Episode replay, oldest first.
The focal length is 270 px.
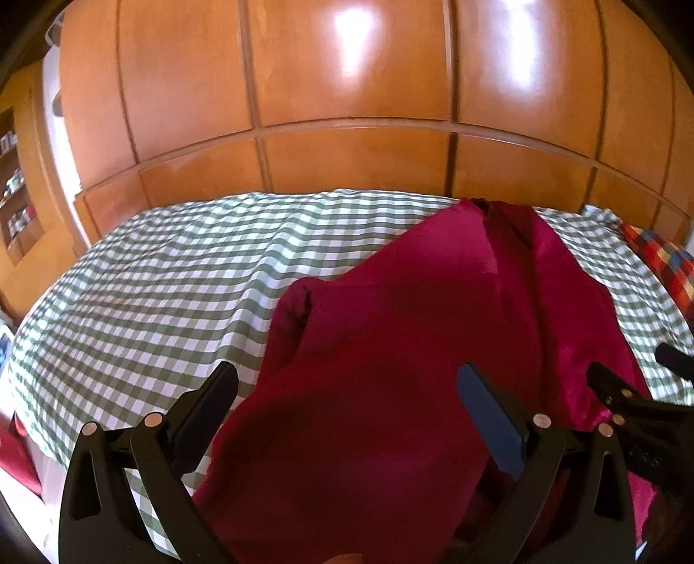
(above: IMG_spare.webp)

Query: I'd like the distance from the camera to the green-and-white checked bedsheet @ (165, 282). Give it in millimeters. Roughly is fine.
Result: 323
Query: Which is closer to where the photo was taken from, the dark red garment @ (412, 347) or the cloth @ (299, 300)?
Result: dark red garment
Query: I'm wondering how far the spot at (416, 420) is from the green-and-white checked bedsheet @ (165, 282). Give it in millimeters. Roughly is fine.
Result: 366
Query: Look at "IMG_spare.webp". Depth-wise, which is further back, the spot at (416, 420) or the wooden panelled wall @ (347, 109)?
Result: wooden panelled wall @ (347, 109)
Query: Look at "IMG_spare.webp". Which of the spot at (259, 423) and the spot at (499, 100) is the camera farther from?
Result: spot at (499, 100)
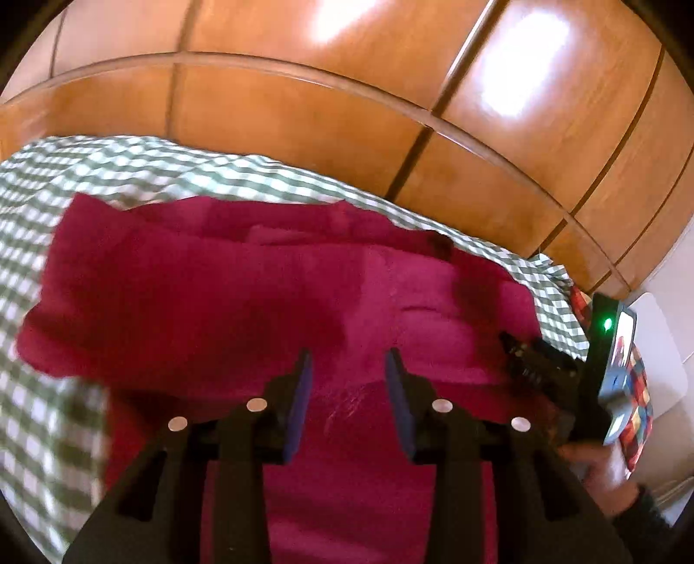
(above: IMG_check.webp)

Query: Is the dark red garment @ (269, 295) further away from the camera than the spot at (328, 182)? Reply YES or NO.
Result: NO.
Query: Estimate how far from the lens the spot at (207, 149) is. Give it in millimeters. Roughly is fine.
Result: 347
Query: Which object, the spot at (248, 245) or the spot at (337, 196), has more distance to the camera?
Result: spot at (337, 196)
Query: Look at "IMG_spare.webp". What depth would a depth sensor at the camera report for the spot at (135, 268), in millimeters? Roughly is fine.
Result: 355
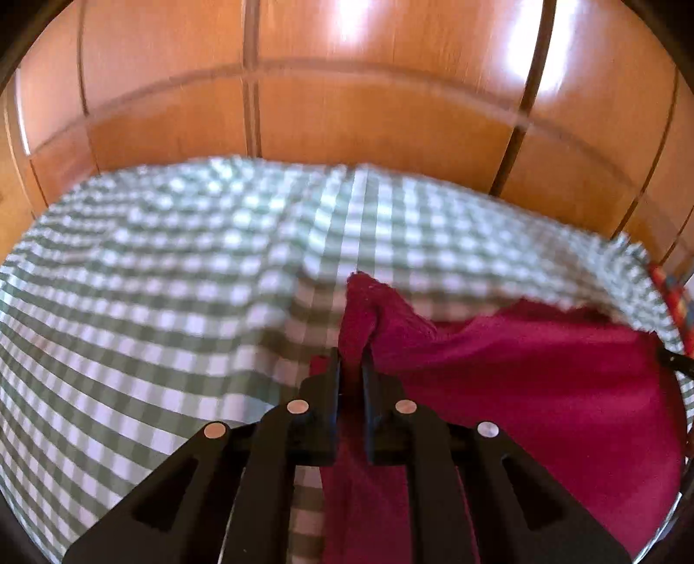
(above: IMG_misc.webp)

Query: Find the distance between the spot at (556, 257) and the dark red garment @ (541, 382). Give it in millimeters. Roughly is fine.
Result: 211
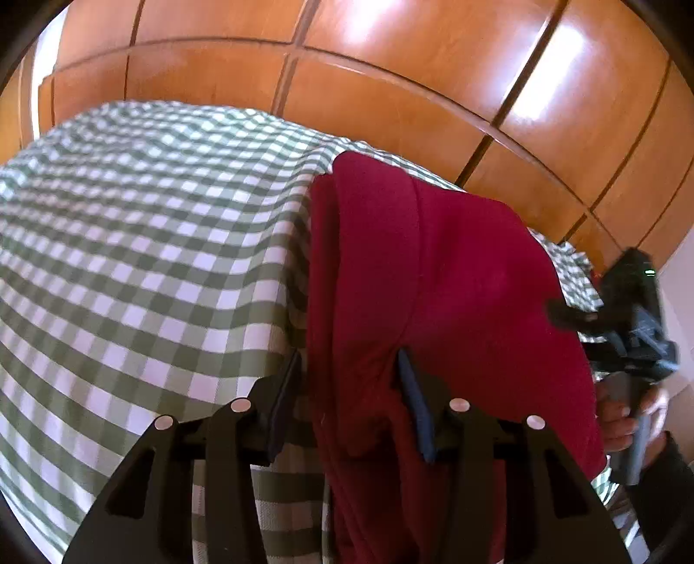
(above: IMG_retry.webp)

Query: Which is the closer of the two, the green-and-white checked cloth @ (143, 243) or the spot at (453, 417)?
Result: spot at (453, 417)
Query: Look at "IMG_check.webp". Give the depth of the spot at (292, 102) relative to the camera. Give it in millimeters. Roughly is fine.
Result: 306
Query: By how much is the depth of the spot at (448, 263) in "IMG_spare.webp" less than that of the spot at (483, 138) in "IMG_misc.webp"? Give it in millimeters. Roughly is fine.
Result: 48
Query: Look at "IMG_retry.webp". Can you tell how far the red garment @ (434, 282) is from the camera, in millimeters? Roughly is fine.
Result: 147
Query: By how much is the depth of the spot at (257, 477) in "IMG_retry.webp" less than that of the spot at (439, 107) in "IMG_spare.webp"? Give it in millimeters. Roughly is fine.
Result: 303
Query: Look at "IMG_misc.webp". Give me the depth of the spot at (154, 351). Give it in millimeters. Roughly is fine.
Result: 149
